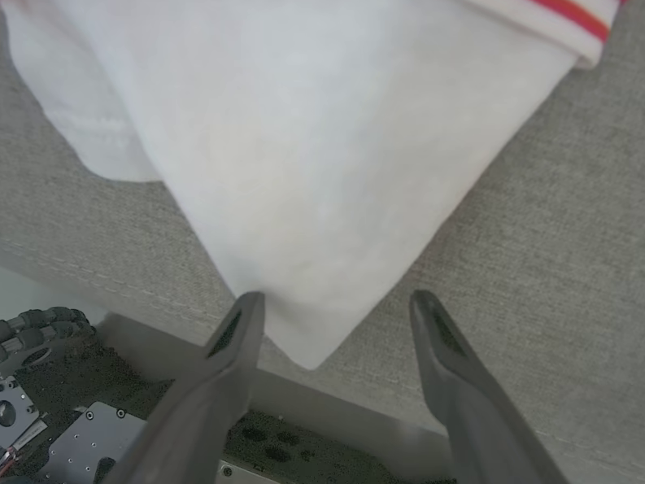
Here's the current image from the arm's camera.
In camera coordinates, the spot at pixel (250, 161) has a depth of 3.9 inches.
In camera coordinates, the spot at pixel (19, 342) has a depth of 14.3 inches.
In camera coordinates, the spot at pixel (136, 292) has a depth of 5.9 inches.
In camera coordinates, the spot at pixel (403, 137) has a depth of 3.5 inches.
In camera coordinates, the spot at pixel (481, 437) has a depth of 2.5 inches.
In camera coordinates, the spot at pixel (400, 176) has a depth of 3.7 inches.
